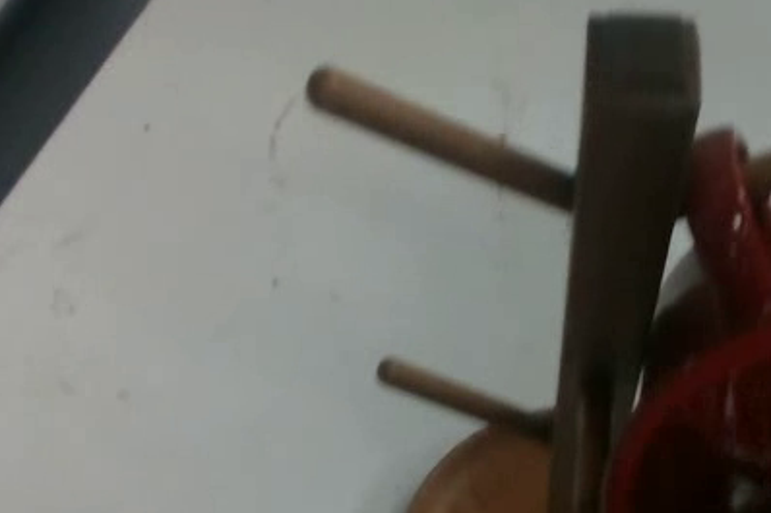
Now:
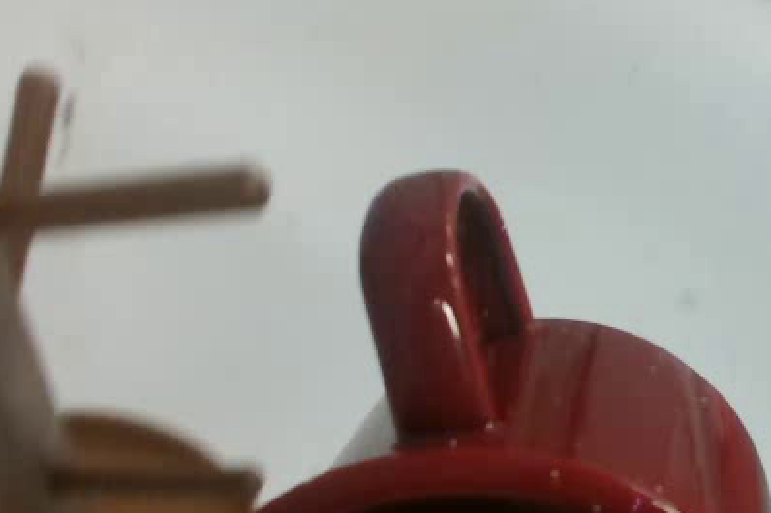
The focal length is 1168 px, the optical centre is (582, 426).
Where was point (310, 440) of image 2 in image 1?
hidden
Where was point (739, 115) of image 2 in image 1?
out of view
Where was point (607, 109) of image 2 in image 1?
out of view
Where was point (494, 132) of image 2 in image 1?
out of view
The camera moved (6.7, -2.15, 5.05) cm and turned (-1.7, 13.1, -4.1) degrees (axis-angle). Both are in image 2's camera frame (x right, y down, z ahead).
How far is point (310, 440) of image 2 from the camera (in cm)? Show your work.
Same point in image 1: hidden, so can't triangulate
Depth by eye ≈ 51.6 cm
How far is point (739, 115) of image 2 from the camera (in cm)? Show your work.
Same point in image 1: out of view, so can't triangulate
Depth by eye ≈ 67.0 cm
